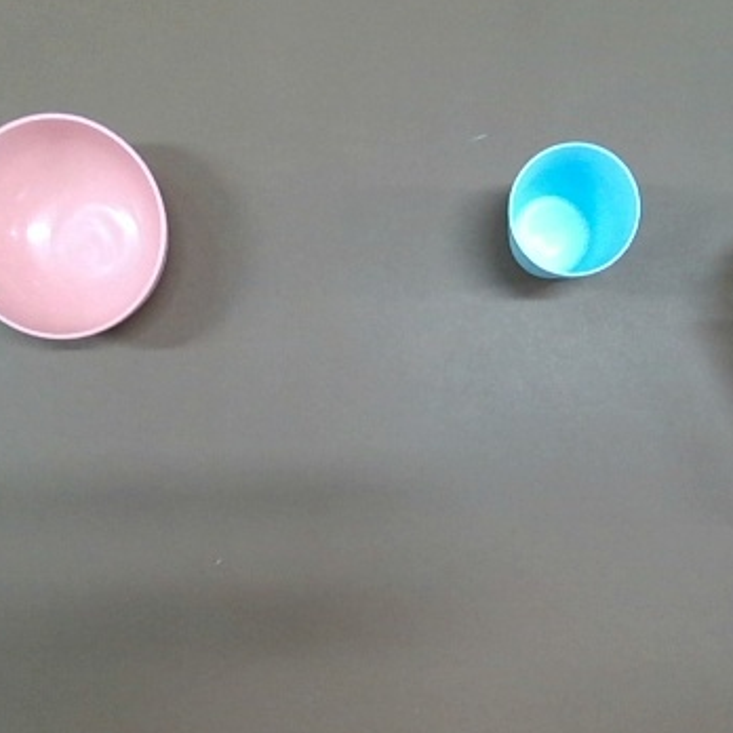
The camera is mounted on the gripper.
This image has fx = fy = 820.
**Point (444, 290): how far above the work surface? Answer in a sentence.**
Measured up from the work surface, point (444, 290) is at 0.0 centimeters.

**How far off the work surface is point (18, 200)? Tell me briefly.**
Point (18, 200) is 2.1 centimeters above the work surface.

